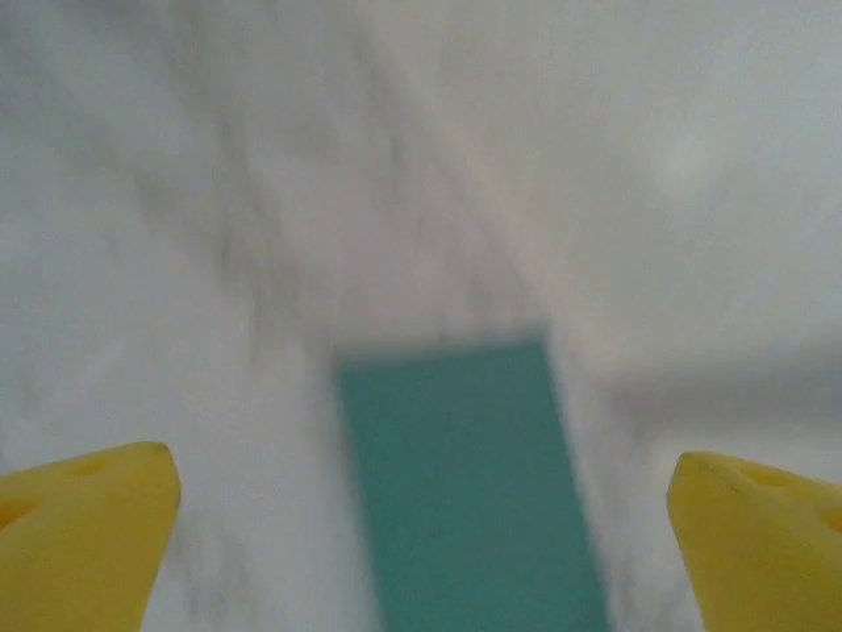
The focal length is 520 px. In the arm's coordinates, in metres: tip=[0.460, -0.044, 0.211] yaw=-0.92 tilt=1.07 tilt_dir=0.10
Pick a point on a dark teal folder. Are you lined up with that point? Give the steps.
Dark teal folder: pixel (480, 547)
Spot straight below the gripper: (127, 477)
Offset right in the image ~ 0.237 m
Offset up in the image ~ -0.042 m
Image right, in the arm's axes = (cos(yaw), sin(yaw)) = (cos(-0.92), sin(-0.92)) = (0.606, -0.796)
Image up, in the arm's axes = (-sin(yaw), cos(yaw)) = (0.796, 0.606)
Move = offset right * image right + offset up * image up = 0.237 * (0.606, -0.796) + (-0.042) * (0.796, 0.606) = (0.110, -0.214) m
New position = tip + move = (0.460, -0.044) + (0.110, -0.214) = (0.570, -0.258) m
Distance to move = sqrt(0.110**2 + (-0.214)**2) = 0.241 m
Lined up (within 0.02 m)? 0.241 >= 0.02, so no
